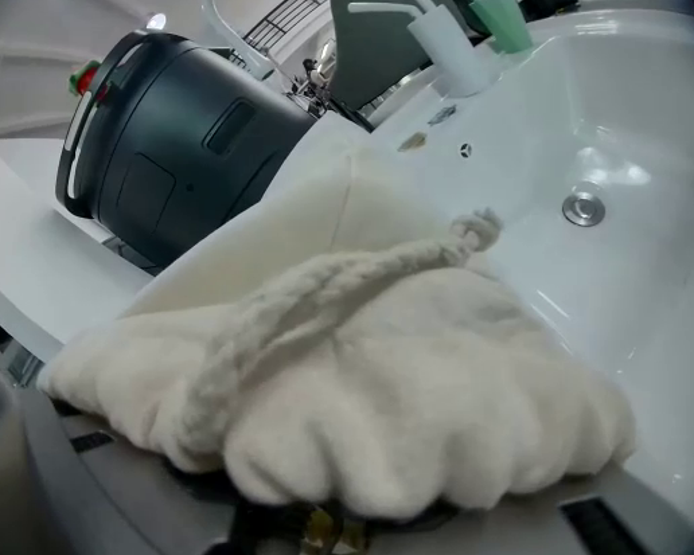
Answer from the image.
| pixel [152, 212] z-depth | 12.9 inches. |
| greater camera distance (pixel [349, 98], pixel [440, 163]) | Pixel [349, 98]. |
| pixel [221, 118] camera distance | 11.6 inches. |
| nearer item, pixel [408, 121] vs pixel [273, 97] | Pixel [408, 121]. |
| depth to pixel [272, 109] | 13.0 inches. |
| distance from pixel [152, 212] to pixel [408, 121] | 21.1 inches. |
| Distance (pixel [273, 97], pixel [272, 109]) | 1.5 inches. |
